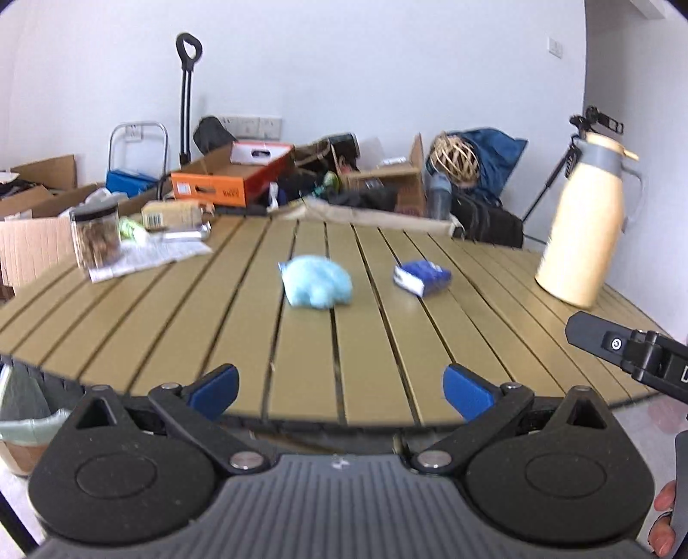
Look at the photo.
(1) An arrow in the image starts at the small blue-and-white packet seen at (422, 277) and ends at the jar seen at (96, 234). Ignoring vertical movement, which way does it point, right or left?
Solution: Left.
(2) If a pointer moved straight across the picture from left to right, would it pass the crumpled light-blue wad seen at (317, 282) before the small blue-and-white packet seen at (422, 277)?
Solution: Yes.
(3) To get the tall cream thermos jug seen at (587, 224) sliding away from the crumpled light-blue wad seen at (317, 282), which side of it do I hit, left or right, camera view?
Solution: Left.
